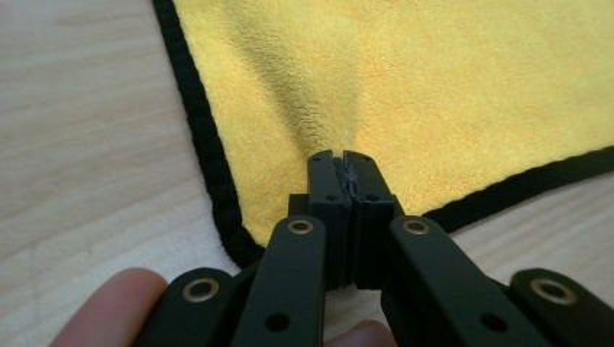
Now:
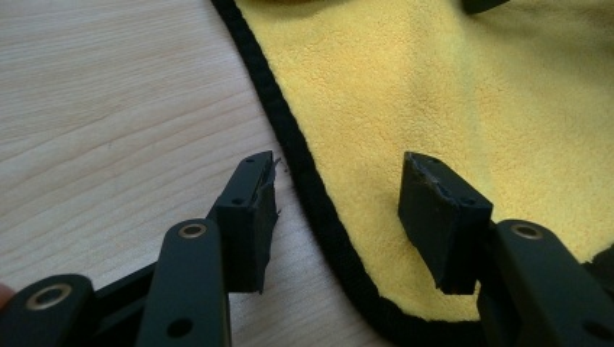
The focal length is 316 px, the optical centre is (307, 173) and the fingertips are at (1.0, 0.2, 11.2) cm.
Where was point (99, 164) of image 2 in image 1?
[16, 278]
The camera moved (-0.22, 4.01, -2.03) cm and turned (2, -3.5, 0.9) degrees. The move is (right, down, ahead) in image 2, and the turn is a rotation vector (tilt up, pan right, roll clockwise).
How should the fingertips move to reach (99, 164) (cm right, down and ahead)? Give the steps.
Match in image 1: (16, 278)
Lens distortion: small
Corrected for the turn = (16, 278) rotated by (-2, 3.5, -0.9) degrees = (48, 289)
Disparity in y = 289 - 164 = 125 px
Pixels from centre = 289 - 173 = 116 px
Depth = (focal length * move down - pixels from centre * move ahead) / disparity = (316 * 4.01 - 116 * (-2.03)) / 125 = (1267.16 - (-235.48)) / 125 = 1502.64 / 125 = 12.0 cm
Right of the camera = (x - centre x) * depth / focal length = (99 - 307) * 12.0 / 316 = -7.9 cm
Down from the camera = (y - centre y) * depth / focal length = (164 - 173) * 12.0 / 316 = -0.3 cm
Offset = (right, down, depth) - fingertips = (-7.9, -0.3, 12.0) - (1.0, 0.2, 11.2) = (-8.9, -0.5, 0.8) cm
Between the fingers? no
